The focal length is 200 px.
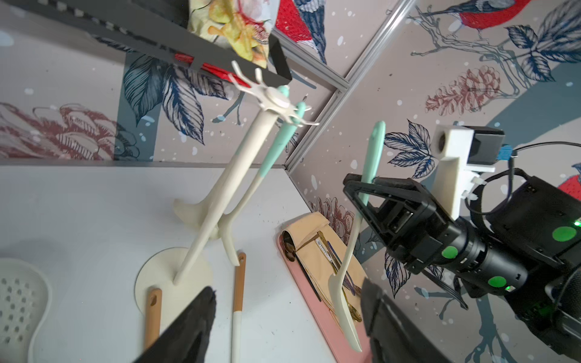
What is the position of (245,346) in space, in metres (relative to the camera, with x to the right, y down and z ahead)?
(-0.086, 0.316, 0.406)

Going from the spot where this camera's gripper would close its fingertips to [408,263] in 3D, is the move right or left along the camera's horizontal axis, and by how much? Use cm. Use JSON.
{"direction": "right", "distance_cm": 12.5}

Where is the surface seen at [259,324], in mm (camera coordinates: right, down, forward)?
(-65, 302, 447)

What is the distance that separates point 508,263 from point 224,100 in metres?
0.654

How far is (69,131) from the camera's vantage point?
17.40 inches

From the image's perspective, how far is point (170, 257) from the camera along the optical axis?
17.02 inches

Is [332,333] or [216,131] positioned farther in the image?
[216,131]

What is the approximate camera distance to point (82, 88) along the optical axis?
1.345 feet

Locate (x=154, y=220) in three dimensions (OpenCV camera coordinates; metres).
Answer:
(-0.307, 0.092, 0.464)

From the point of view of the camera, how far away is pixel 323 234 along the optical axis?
76.9 cm

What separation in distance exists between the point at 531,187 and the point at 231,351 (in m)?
0.498

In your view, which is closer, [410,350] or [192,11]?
[410,350]

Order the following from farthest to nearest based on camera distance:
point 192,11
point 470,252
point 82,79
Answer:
1. point 82,79
2. point 192,11
3. point 470,252

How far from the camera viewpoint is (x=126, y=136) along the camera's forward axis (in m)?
0.517

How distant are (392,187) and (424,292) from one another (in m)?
0.629

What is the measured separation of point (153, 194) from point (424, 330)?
90.0 centimetres

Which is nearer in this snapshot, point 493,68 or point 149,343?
point 149,343

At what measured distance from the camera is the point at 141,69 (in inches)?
17.49

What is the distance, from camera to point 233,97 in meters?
0.623

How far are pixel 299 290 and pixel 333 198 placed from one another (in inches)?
15.91

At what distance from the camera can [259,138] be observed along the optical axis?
22.6 cm

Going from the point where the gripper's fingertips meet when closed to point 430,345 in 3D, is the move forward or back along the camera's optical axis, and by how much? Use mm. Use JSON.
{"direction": "back", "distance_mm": 34}

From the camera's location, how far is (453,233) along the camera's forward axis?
0.619ft

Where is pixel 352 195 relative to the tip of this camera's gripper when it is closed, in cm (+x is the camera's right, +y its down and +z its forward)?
(7.4, -3.0, 14.2)

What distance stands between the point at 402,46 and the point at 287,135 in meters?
0.677

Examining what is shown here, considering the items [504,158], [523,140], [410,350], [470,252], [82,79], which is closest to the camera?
[410,350]

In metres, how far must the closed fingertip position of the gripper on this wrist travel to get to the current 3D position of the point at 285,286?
0.501
